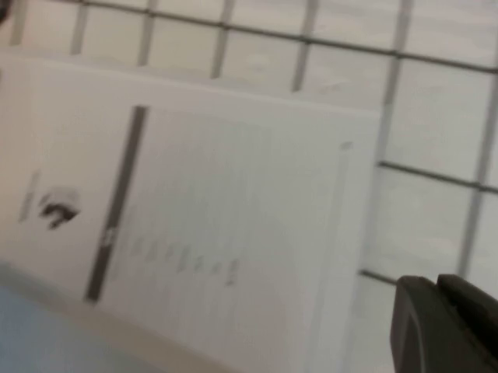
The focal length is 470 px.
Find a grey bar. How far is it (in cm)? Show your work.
Location: (96, 285)
Endpoints: (91, 301), (142, 106)
Span in pixels = √((142 − 91)² + (301 − 106)²) = 202 px
Physical span ≈ 10.1 cm
Depth = focal length × physical span ÷ span in pixels = 470 × 10.1 ÷ 202 = 23.5 cm
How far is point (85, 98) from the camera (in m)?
0.255
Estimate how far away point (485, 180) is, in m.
0.198
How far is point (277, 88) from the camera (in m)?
0.228
